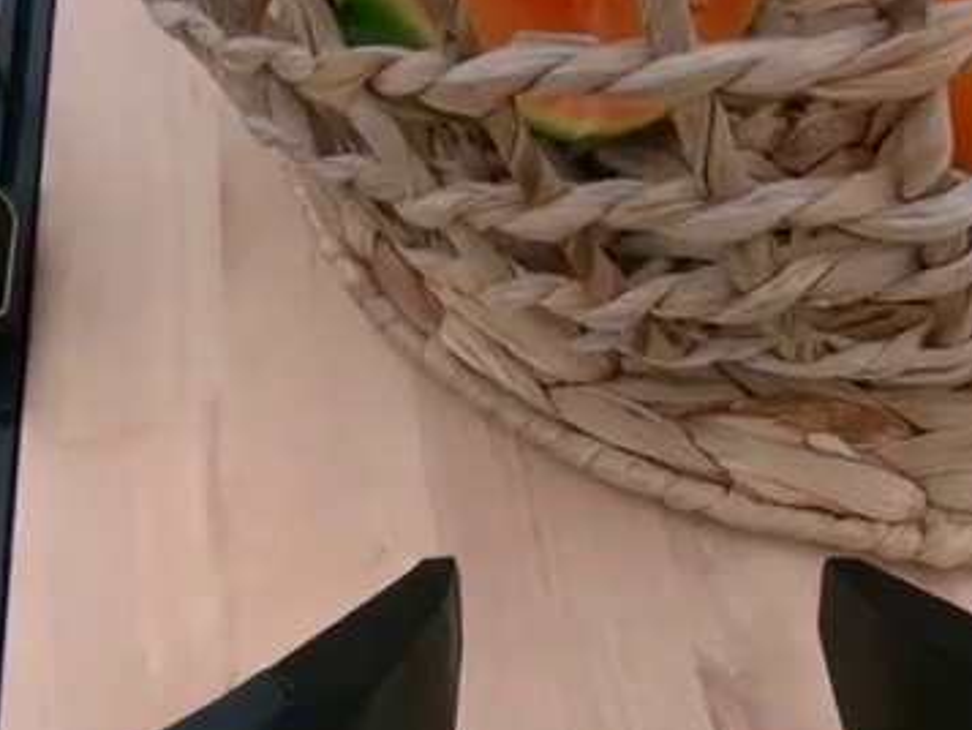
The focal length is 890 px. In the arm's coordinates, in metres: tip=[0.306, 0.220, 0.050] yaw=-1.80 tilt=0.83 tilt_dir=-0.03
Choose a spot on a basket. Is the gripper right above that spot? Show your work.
Basket: at (850, 352)
Spot straight below the gripper: (696, 680)
Offset right in the picture: about 0.031 m
Offset up in the picture: about 0.045 m
Picture right, in the arm's axes = (cos(yaw), sin(yaw)) = (cos(-1.80), sin(-1.80)) = (-0.227, -0.974)
Picture up, in the arm's axes = (-sin(yaw), cos(yaw)) = (0.974, -0.227)
Move = offset right * picture right + offset up * picture up = 0.031 * (-0.227, -0.974) + 0.045 * (0.974, -0.227) = (0.037, -0.040) m
Goal = tip + move = (0.306, 0.220) + (0.037, -0.040) = (0.343, 0.180) m
Distance to move = sqrt(0.037^2 + (-0.040)^2) = 0.054 m
Lined up (within 0.02 m)? 0.054 >= 0.02, so no
